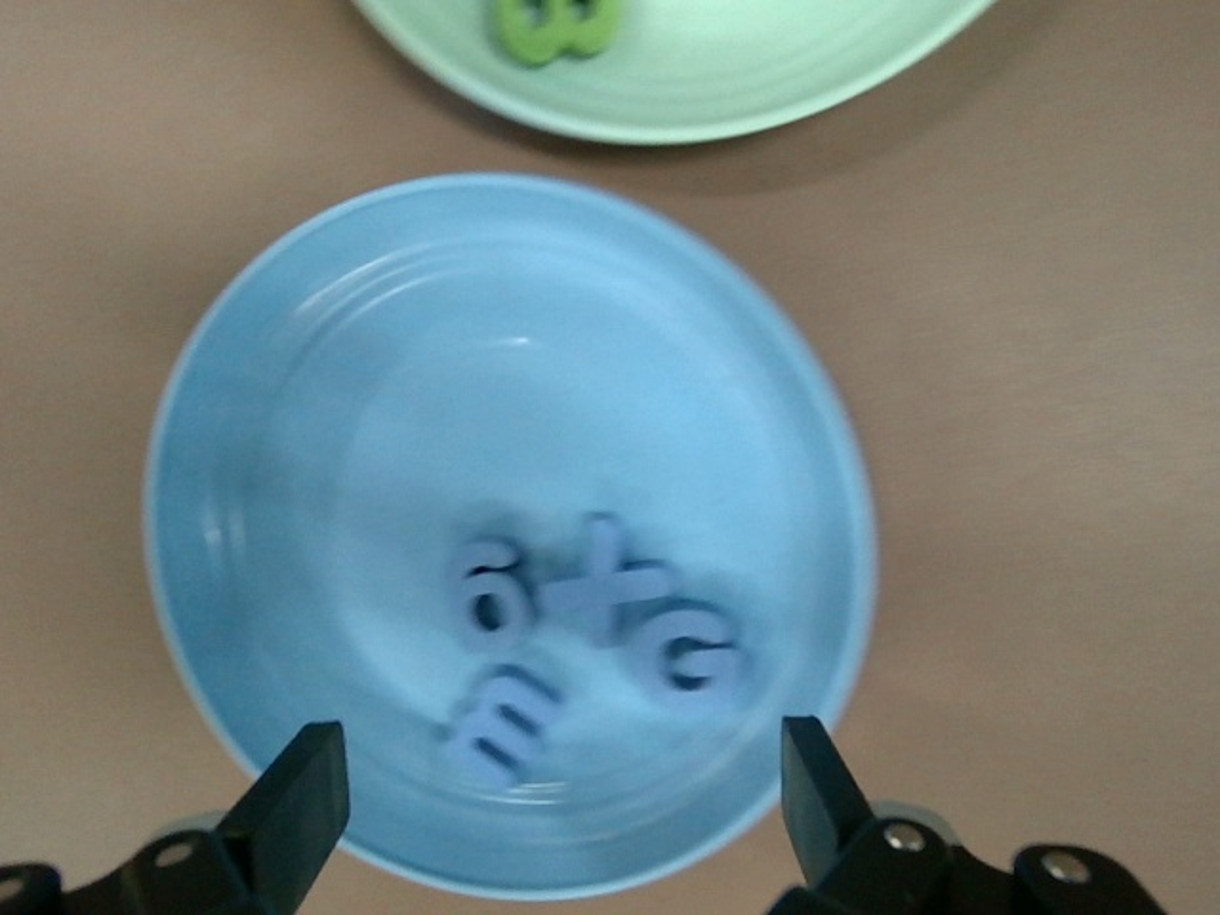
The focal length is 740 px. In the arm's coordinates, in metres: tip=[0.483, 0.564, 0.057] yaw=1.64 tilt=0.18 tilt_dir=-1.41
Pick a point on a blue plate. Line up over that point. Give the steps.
Blue plate: at (382, 439)
Where the gripper would land: (607, 643)
Offset right in the picture: about -0.068 m
Offset up in the picture: about 0.059 m
Picture right, in the arm's axes = (cos(yaw), sin(yaw)) = (cos(1.64), sin(1.64)) = (-0.069, 0.998)
Picture up, in the arm's axes = (-sin(yaw), cos(yaw)) = (-0.998, -0.069)
Move = offset right * picture right + offset up * picture up = -0.068 * (-0.069, 0.998) + 0.059 * (-0.998, -0.069) = (-0.054, -0.072) m
New position = tip + move = (0.483, 0.564) + (-0.054, -0.072) = (0.429, 0.492) m
Length of the move = sqrt((-0.054)^2 + (-0.072)^2) = 0.090 m
Lined up before moving (within 0.02 m)? 0.090 >= 0.02, so no
